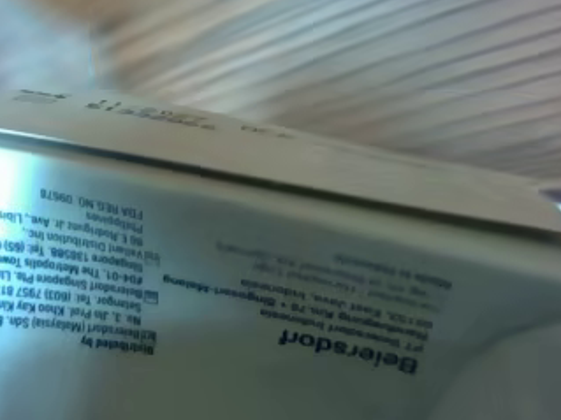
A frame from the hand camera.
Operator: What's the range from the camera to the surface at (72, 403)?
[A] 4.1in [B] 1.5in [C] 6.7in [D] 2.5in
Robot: D
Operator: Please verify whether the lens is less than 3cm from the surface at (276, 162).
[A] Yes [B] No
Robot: B
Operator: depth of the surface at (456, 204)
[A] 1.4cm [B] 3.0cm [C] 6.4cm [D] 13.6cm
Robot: C
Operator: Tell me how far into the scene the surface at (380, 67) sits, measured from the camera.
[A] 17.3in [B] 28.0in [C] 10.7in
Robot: C
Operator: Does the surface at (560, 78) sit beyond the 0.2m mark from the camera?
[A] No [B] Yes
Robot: B
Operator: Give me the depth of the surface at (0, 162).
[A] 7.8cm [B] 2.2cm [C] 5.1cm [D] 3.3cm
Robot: C
